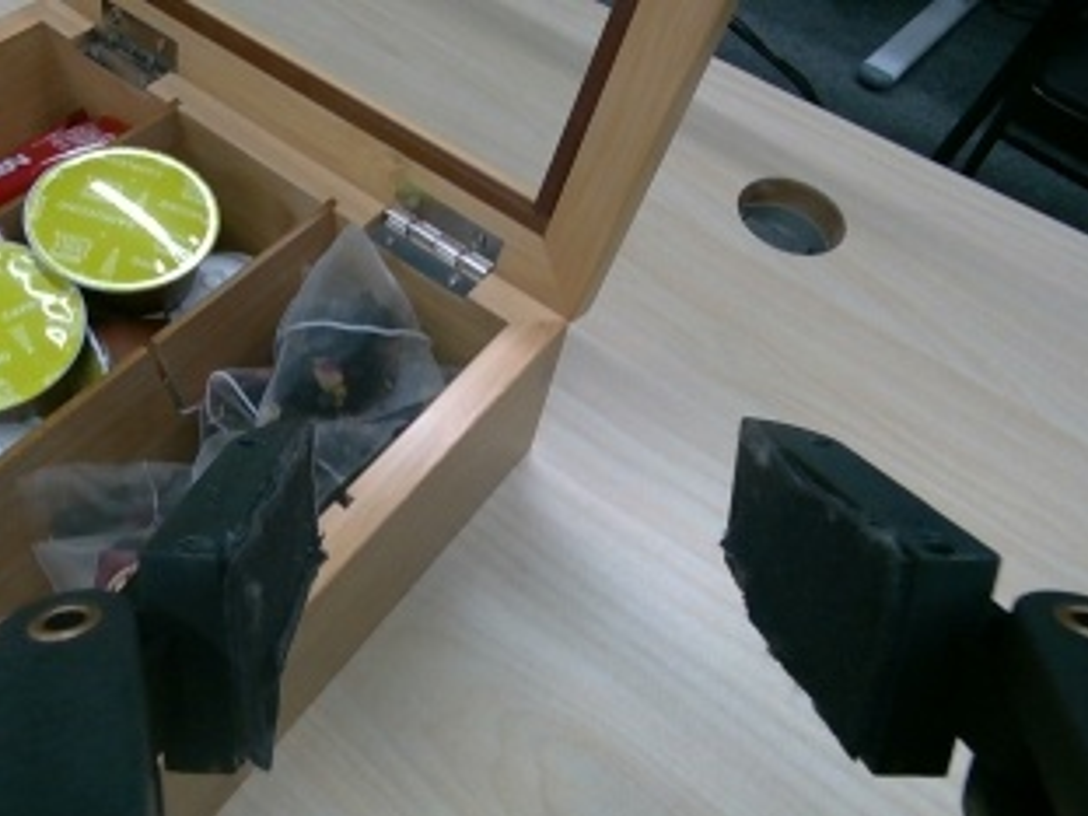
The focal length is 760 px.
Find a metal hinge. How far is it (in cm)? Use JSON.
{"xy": [418, 229], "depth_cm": 22.5}
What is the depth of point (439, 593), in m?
0.246
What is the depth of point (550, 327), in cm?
21.0
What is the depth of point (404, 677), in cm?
23.1
